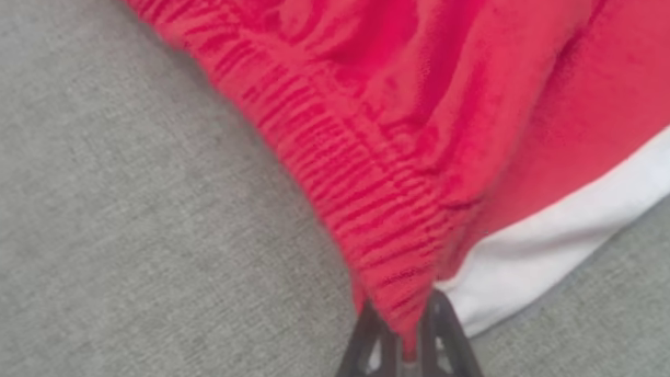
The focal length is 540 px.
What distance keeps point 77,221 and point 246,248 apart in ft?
0.136

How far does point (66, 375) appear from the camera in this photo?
0.404 feet

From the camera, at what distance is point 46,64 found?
0.527 ft

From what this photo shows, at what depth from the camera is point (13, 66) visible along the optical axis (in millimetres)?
162

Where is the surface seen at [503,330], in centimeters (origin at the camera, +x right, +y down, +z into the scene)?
(3.8, 3.3, 11.8)

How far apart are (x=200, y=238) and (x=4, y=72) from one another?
78mm

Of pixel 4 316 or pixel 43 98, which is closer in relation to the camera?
pixel 4 316

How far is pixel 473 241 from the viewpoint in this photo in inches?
4.47

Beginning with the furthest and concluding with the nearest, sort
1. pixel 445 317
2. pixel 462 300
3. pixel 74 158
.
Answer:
pixel 74 158 > pixel 462 300 > pixel 445 317

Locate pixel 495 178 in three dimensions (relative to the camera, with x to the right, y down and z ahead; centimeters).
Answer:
(3.3, -0.2, 10.8)

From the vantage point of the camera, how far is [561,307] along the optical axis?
0.119m

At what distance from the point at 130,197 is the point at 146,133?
0.059ft

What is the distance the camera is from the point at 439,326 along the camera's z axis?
88 millimetres

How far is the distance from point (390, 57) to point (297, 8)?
25 millimetres

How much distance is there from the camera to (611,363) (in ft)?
0.374

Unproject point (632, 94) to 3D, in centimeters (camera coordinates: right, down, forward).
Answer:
(7.1, -2.3, 12.3)

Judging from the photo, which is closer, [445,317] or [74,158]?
[445,317]

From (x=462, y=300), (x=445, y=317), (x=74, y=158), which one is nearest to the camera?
(x=445, y=317)

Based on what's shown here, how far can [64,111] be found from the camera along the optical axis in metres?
0.152

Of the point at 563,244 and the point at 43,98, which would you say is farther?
the point at 43,98

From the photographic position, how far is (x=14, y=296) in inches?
5.17

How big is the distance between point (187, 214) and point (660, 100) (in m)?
0.118

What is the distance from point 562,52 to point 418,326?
0.256ft
